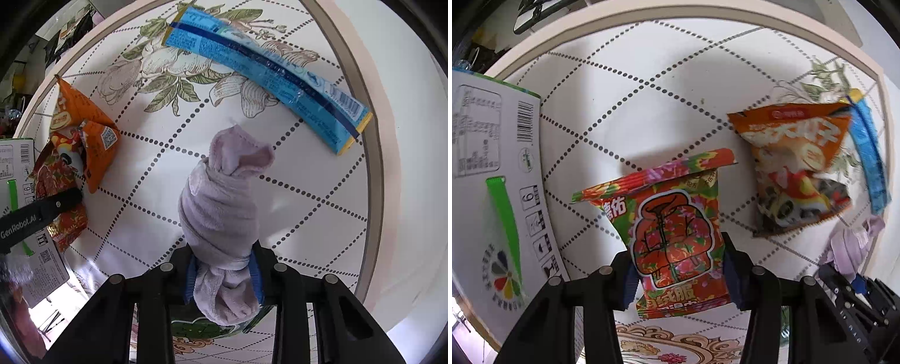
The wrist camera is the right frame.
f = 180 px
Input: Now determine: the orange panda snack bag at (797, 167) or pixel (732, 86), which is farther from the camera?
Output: The more distant is pixel (732, 86).
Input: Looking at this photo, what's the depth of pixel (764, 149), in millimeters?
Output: About 99 millimeters.
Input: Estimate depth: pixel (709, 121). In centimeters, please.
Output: Approximately 11.9 centimeters.
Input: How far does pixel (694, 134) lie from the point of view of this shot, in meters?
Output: Depth: 0.120 meters.
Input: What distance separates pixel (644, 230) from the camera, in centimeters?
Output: Roughly 8.8 centimeters from the viewpoint.
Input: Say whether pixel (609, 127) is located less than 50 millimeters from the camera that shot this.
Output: No
